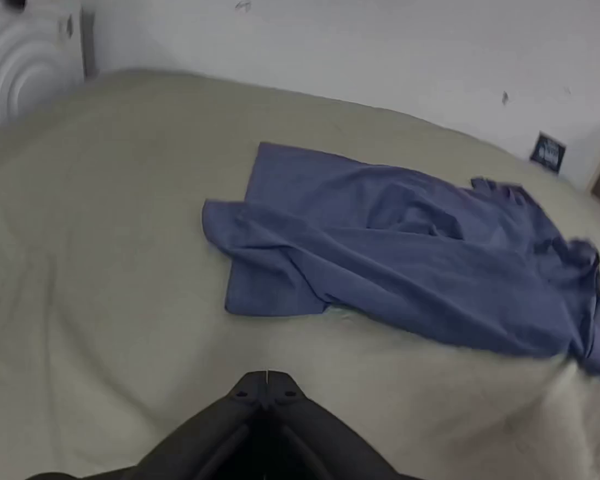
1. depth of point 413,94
around 97.6 cm
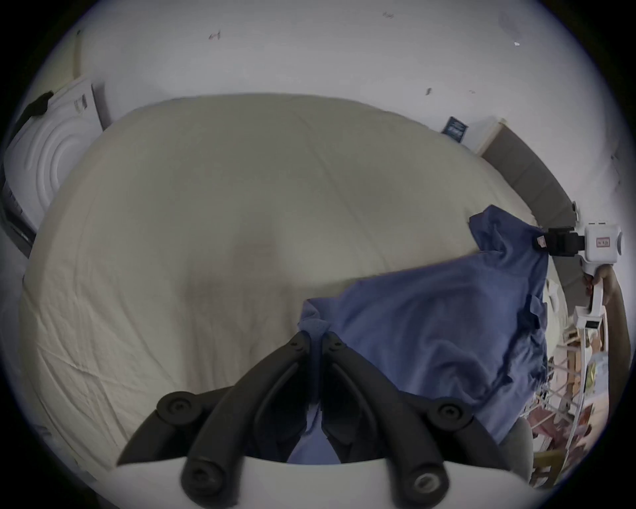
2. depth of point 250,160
around 26.1 cm
